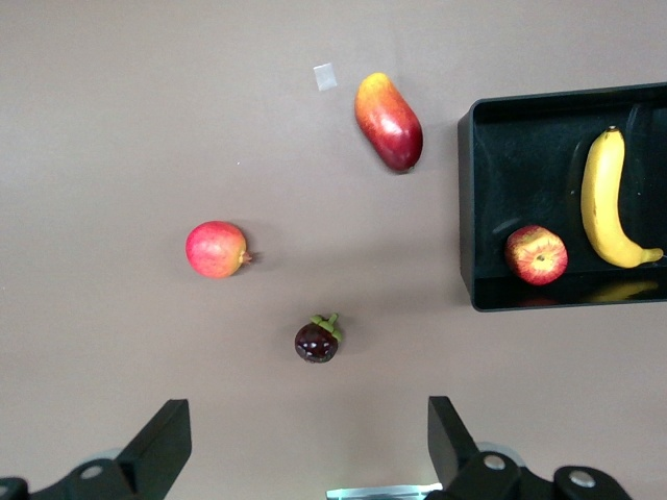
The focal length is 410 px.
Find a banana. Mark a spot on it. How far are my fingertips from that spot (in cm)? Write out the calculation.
Where the fingertips would meet: pixel (311, 407), depth: about 16.4 cm
Banana: pixel (600, 184), depth: about 50.3 cm
Forward = object depth - fingertip depth = 50.3 - 16.4 = 33.9 cm
Right of the fingertips: about 34.2 cm
Down from the fingertips: about -15.0 cm
Distance = sqrt(forward^2 + right^2 + down^2) = sqrt(33.9^2 + 34.2^2 + (-15.0)^2) = 50.4 cm
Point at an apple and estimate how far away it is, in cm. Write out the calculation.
Location: (536, 252)
Opposite edges: (513, 232), (558, 276)
Apparent span = sqrt((558 - 513)^2 + (276 - 232)^2) = 63 px
True span: about 7.6 cm
Depth = focal length * true span / apparent span = 410 * 7.6 / 63 = 49.5 cm
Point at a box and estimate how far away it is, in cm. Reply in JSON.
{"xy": [524, 145], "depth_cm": 52.8}
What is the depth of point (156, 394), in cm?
65.8
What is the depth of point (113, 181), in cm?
57.1
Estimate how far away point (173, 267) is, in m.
0.60
